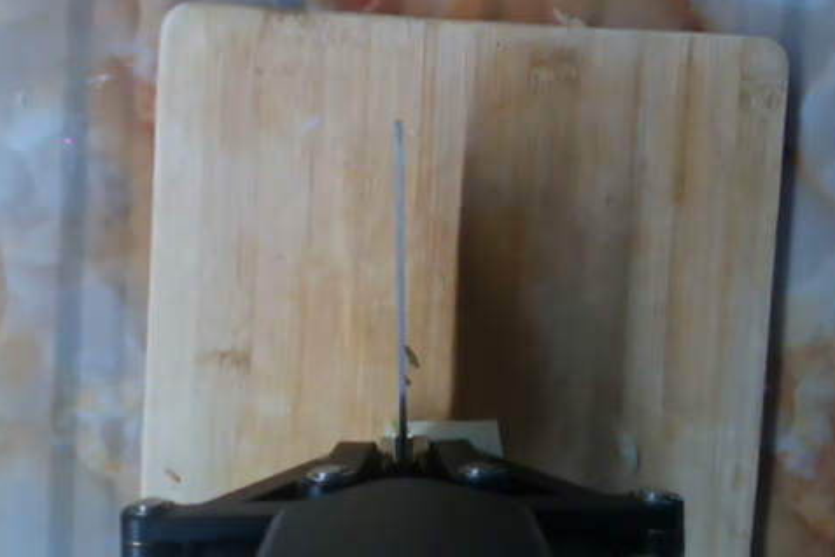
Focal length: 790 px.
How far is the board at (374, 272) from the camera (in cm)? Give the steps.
Physical size ≈ 23.4 cm
Opposite edges: (152, 257), (768, 299)
Size in the image = √((768 − 152)² + (299 − 257)²) = 617 px
Distance from the camera = focal length × physical size ÷ size in the image = 790 × 23.4 ÷ 617 = 30.0 cm
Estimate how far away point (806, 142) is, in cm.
31.9
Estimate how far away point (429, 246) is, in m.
0.298
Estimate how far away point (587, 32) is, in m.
0.296
